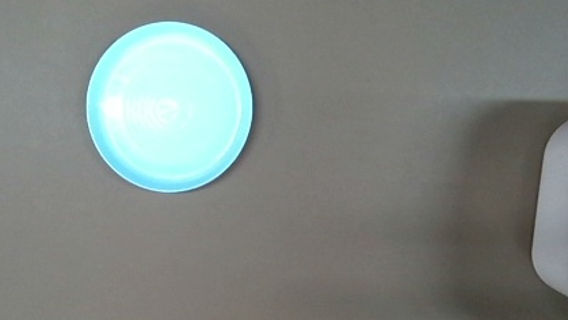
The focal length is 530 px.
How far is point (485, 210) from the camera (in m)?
0.596
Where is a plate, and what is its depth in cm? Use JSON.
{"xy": [168, 105], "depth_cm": 59.0}
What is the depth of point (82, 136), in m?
0.607
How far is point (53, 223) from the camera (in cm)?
62.2
